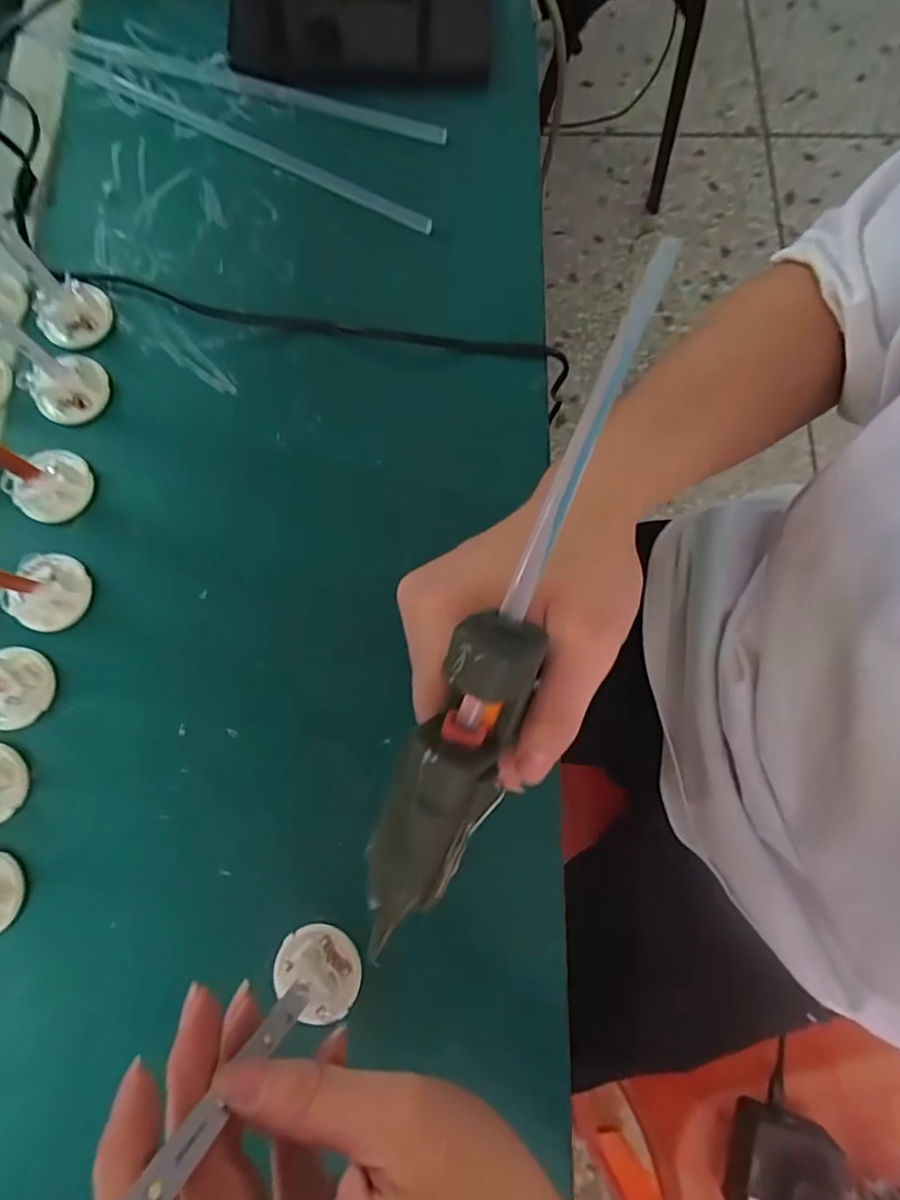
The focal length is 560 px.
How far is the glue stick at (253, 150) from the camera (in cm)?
34.0
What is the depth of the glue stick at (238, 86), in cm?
35.1
